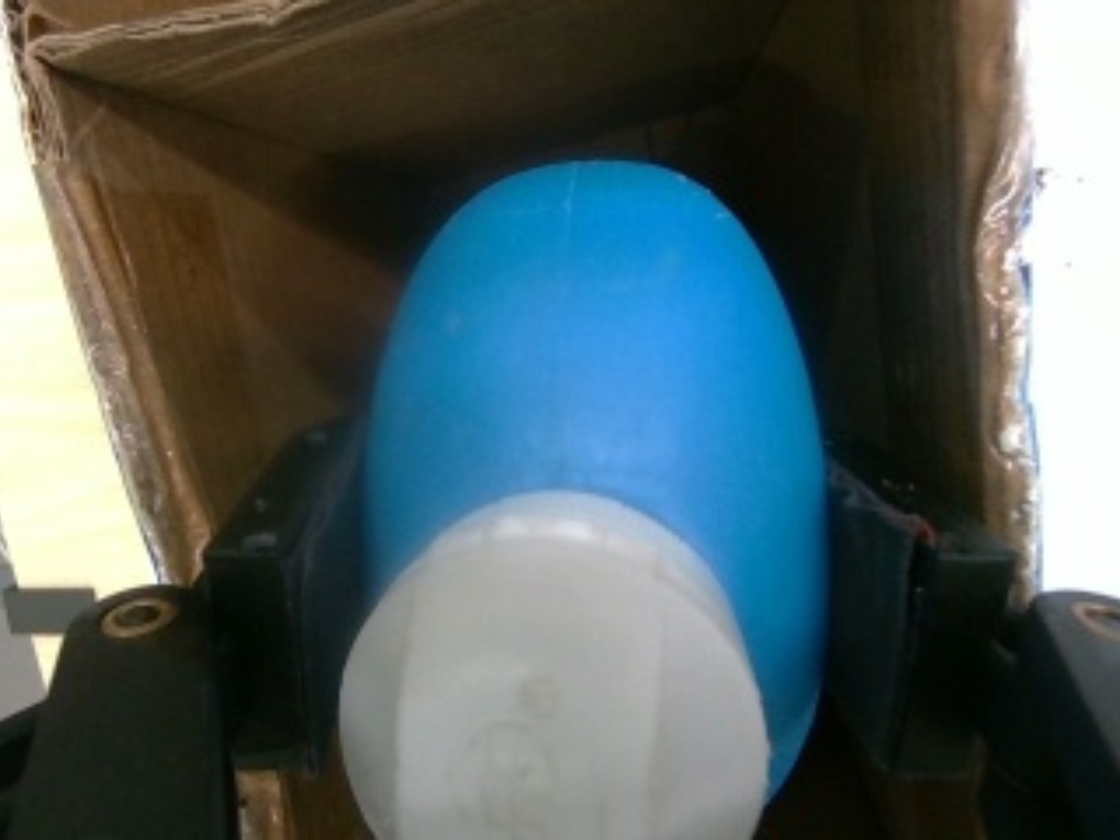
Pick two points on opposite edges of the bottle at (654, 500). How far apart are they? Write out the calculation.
Real size ≈ 5.1 cm
Edge pixels: (369, 500), (824, 500)
Size in pixels = 824 − 369 = 455 px
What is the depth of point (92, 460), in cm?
30.9
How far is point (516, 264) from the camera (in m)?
0.088
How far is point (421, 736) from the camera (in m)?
0.061
